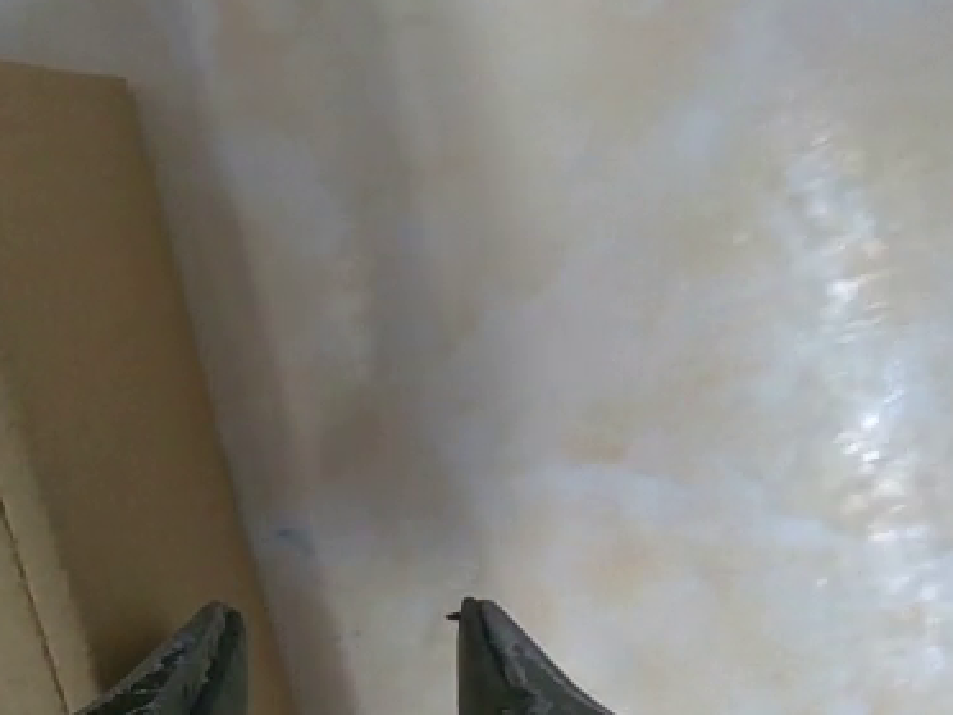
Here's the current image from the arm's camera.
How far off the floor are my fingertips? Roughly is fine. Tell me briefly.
To bring its tips level with the floor, the hand must descend 0.04 m.

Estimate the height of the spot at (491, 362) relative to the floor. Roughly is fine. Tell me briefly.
Measured up from the floor, the spot at (491, 362) is at 0.00 m.

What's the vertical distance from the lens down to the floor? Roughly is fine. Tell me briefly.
The lens's height over the floor is 0.17 m.

